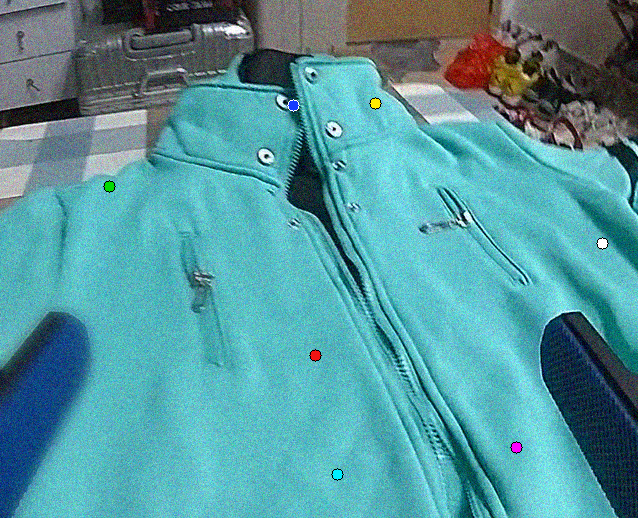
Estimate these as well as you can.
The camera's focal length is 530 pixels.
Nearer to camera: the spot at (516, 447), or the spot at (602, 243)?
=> The spot at (516, 447)
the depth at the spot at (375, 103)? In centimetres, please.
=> 46.9cm
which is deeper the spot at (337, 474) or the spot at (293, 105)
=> The spot at (293, 105)
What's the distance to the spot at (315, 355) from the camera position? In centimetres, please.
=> 30.3cm
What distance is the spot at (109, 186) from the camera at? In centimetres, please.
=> 41.6cm
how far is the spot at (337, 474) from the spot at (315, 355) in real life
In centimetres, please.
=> 7.8cm
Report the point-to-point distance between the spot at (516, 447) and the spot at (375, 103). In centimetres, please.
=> 33.0cm
